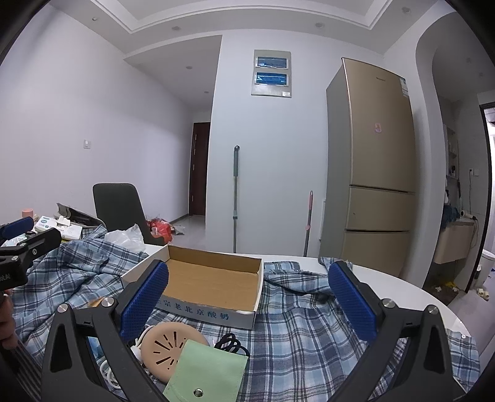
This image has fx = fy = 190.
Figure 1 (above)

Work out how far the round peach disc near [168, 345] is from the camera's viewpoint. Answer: 6.2 inches
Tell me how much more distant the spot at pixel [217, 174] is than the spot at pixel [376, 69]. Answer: 28.5 inches
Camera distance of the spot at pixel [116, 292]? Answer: 10.9 inches
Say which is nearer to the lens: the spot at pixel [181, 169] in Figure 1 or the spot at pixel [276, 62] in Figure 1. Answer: The spot at pixel [276, 62] in Figure 1
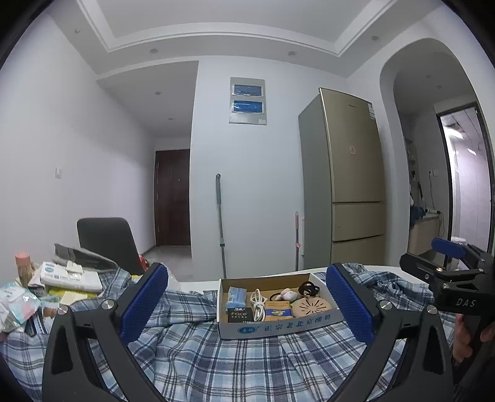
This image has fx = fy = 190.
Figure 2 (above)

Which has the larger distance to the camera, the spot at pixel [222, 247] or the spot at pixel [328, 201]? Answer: The spot at pixel [222, 247]
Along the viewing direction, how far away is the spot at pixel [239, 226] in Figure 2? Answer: 59.9 inches
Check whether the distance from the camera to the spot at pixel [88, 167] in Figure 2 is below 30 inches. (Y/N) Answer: N
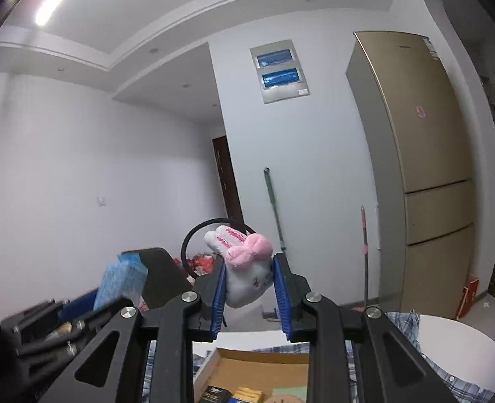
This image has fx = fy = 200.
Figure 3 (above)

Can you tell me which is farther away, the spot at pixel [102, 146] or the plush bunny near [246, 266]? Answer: The spot at pixel [102, 146]
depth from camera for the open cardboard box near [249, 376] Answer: 12.3 inches
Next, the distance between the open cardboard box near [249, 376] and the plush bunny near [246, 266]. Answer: 15.5 inches
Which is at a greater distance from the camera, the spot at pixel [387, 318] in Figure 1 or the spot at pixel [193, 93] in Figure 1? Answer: The spot at pixel [193, 93] in Figure 1
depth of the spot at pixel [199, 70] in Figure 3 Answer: 73.1 inches
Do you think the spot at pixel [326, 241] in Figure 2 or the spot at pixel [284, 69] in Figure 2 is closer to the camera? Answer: The spot at pixel [326, 241] in Figure 2
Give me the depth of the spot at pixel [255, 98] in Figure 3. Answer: 52.0 inches
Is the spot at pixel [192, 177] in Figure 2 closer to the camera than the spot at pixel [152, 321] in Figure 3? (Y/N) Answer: N
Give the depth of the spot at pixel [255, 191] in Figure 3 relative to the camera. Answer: 55.6 inches
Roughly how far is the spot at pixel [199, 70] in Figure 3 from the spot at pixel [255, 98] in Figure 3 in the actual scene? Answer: 41.4 inches
